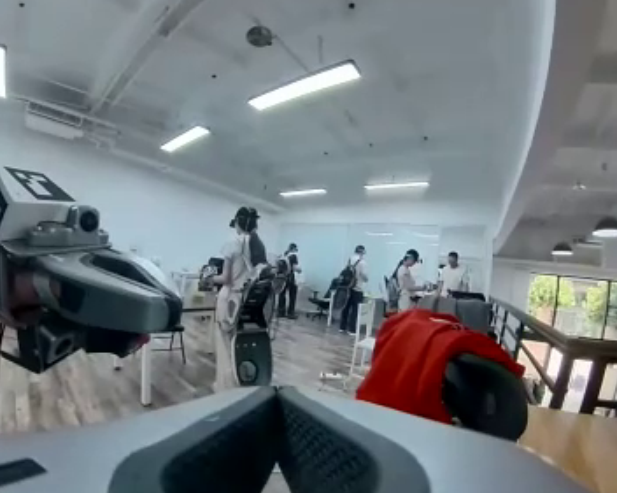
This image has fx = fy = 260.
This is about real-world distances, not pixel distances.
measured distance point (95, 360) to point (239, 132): 456 cm
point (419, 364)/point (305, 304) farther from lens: Point (305, 304)
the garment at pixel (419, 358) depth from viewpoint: 38 cm
